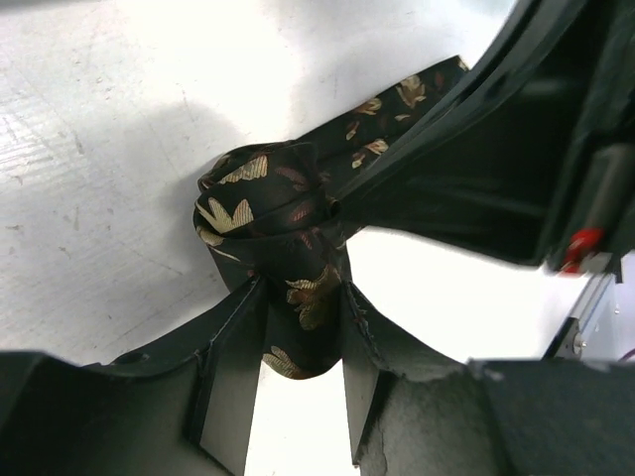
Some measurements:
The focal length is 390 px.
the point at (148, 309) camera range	17 centimeters
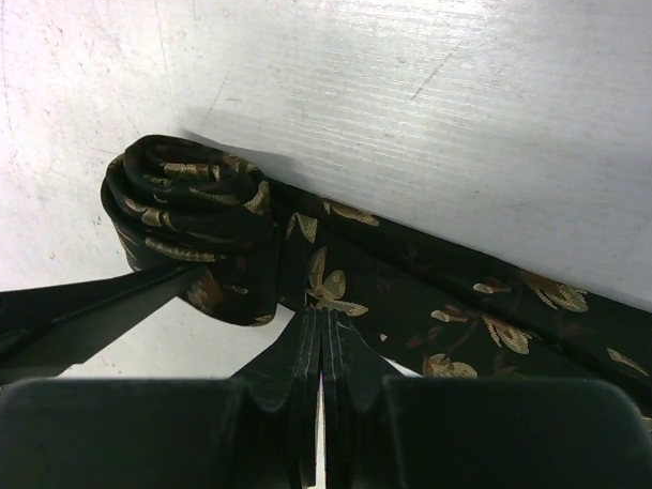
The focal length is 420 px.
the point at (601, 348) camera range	14 centimeters
